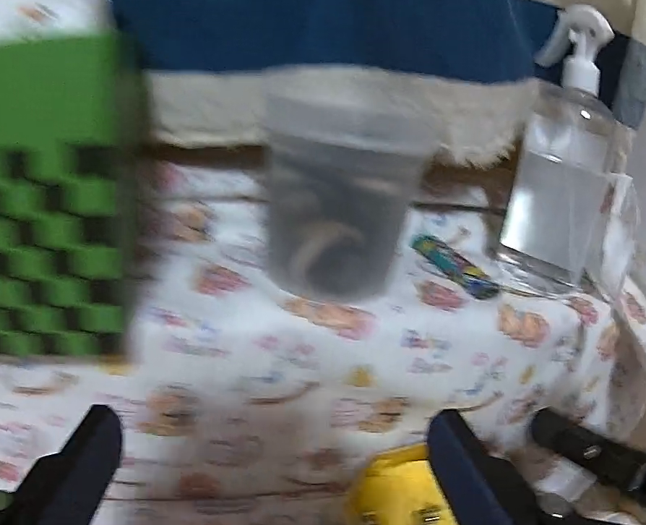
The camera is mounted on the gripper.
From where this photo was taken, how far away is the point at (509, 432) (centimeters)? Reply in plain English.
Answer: The point at (509, 432) sits 31.2 cm from the camera.
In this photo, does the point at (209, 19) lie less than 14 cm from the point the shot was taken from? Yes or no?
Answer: no
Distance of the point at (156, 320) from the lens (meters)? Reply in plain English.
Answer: Along the camera's viewing axis, the point at (156, 320) is 0.200 m out.
